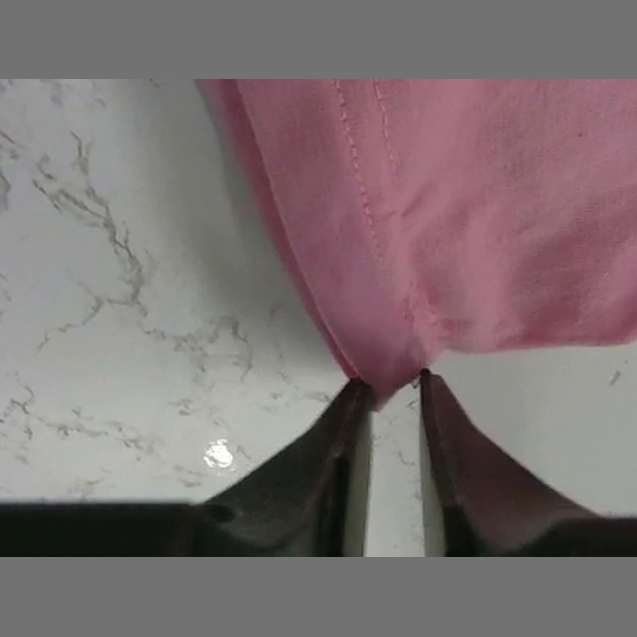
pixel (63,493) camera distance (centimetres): 18.9
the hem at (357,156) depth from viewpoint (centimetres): 11.4
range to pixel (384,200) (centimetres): 12.1
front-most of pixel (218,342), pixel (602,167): pixel (602,167)
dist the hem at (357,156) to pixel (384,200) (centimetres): 1.1
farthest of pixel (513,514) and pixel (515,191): pixel (515,191)
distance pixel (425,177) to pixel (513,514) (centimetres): 6.9
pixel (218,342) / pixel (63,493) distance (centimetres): 7.4
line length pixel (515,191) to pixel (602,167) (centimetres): 1.8
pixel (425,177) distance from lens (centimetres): 12.0
